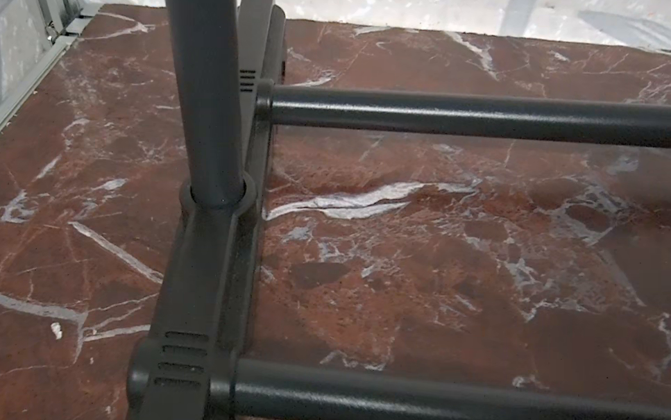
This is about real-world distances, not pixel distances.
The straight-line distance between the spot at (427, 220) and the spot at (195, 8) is 16 centimeters.
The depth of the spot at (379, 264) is 23 centimeters.
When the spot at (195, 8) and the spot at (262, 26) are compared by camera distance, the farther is the spot at (262, 26).
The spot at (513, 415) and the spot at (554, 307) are 8 centimeters apart.
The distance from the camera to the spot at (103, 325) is 18 centimeters.
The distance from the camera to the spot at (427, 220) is 25 centimeters.
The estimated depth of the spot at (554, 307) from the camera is 23 centimeters.
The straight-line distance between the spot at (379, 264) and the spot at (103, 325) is 13 centimeters.
